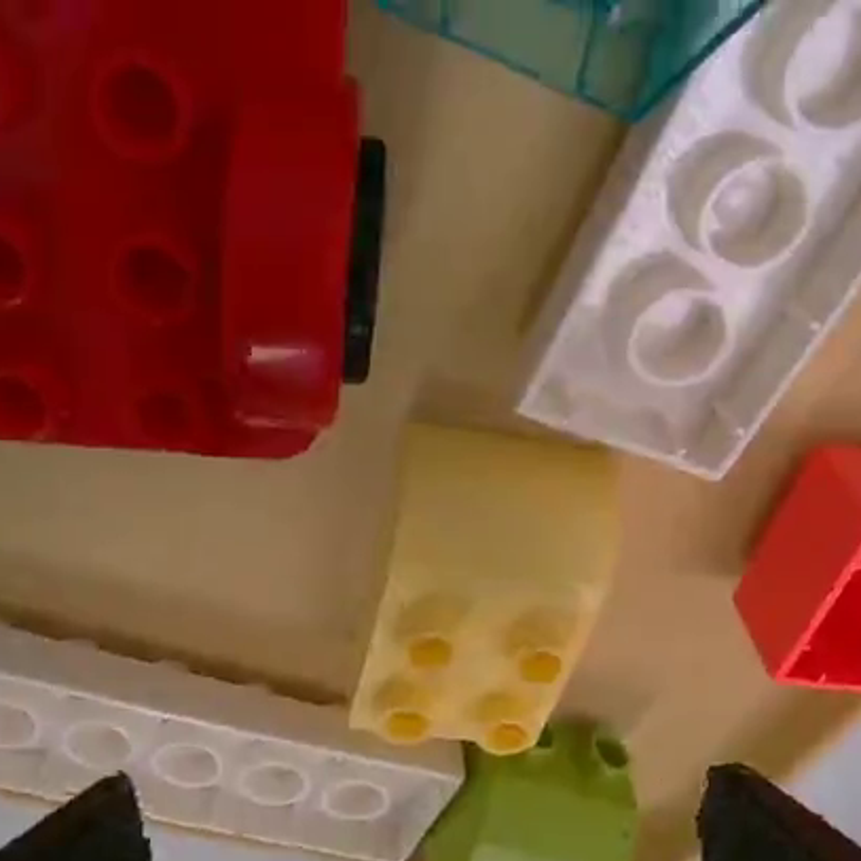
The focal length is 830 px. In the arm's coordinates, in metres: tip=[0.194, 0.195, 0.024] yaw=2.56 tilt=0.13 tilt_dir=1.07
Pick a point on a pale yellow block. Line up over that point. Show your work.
Pale yellow block: at (502, 542)
Spot straight below the gripper: (423, 633)
Offset right in the image ≈ 0.011 m
Offset up in the image ≈ 0.014 m
Image right, in the arm's axes = (cos(yaw), sin(yaw)) = (cos(2.56), sin(2.56)) = (-0.836, 0.549)
Image up, in the arm's axes = (-sin(yaw), cos(yaw)) = (-0.549, -0.836)
Move = offset right × image right + offset up × image up = 0.011 × (-0.836, 0.549) + 0.014 × (-0.549, -0.836) = (-0.017, -0.006) m
Goal = tip + move = (0.194, 0.195) + (-0.017, -0.006) = (0.177, 0.189) m
Length of the move = √((-0.017)² + (-0.006)²) = 0.018 m
Lined up before the move (within 0.02 m)? 0.018 < 0.02, so yes
